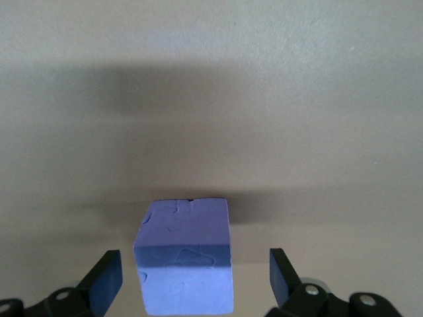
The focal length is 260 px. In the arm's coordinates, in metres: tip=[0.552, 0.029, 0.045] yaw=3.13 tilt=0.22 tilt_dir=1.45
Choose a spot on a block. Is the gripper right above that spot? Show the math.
Block: pixel (186, 264)
Spot straight below the gripper: (196, 252)
Error right in the picture ≈ -0.004 m
Error up in the picture ≈ 0.009 m, ignoring height (the point only appears below the landing spot because of the viewpoint)
Picture right, in the arm's axes = (cos(yaw), sin(yaw)) = (cos(3.13), sin(3.13)) = (-1.000, 0.012)
Picture up, in the arm's axes = (-sin(yaw), cos(yaw)) = (-0.012, -1.000)
Move = error right · picture right + error up · picture up = -0.004 · (-1.000, 0.012) + 0.009 · (-0.012, -1.000) = (0.004, -0.009) m
Target = tip + move = (0.552, 0.029) + (0.004, -0.009) = (0.556, 0.020) m
Distance to move = √(0.004² + (-0.009)²) = 0.010 m
Lined up (within 0.02 m)? 0.010 < 0.02, so yes
